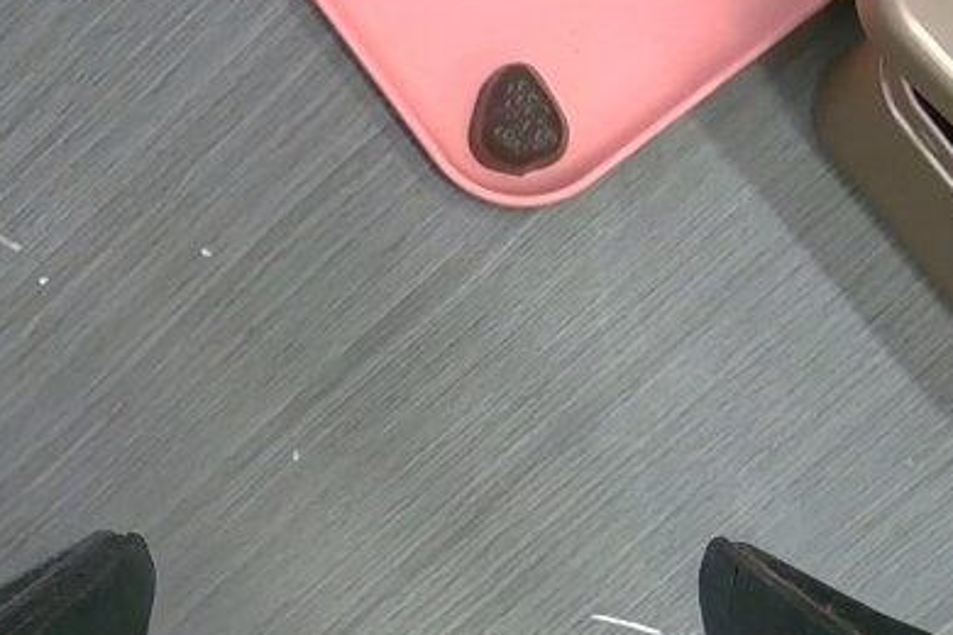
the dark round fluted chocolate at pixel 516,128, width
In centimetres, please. 2.8 centimetres.
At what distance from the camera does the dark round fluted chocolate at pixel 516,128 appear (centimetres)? 28.7 centimetres.
